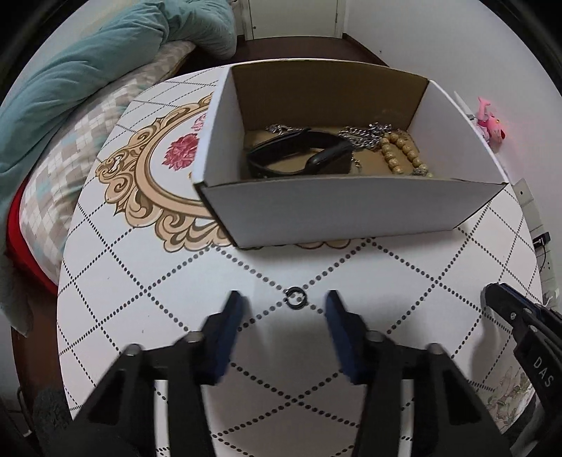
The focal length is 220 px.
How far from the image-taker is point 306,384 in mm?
107

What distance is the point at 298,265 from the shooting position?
0.136m

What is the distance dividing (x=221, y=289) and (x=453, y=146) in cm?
20.7

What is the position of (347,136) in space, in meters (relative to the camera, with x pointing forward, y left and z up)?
(0.173, -0.059, 0.092)

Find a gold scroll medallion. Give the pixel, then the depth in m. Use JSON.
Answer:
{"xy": [147, 168], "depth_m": 0.175}

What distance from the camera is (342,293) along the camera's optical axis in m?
0.128

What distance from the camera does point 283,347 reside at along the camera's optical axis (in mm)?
117

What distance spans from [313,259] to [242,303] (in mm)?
52

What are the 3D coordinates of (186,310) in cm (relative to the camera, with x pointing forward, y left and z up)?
(12.6, 6.3, -4.8)

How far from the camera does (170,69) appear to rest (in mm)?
385

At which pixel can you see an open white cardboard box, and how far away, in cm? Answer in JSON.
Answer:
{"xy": [351, 210], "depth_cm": 10.3}

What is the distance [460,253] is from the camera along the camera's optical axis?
0.434ft

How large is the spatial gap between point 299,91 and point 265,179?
0.122m

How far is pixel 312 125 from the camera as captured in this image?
17.9 centimetres

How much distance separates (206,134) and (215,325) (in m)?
0.086

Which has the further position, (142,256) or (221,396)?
(142,256)

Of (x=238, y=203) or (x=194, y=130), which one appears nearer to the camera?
(x=238, y=203)

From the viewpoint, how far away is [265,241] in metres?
0.132

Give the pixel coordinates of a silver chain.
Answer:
(365, 135)

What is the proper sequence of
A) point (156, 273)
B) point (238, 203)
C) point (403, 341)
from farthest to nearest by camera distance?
point (156, 273) > point (403, 341) > point (238, 203)
